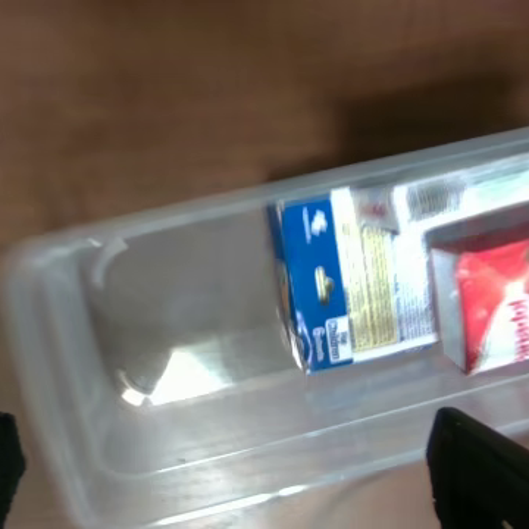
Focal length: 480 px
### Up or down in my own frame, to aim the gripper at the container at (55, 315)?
down

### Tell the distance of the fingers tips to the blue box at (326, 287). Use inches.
7.2 in

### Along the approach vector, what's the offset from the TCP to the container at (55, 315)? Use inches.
6.7 in

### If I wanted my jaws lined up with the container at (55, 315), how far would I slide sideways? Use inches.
left: 3.7 in

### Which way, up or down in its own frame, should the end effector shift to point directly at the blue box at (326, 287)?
down

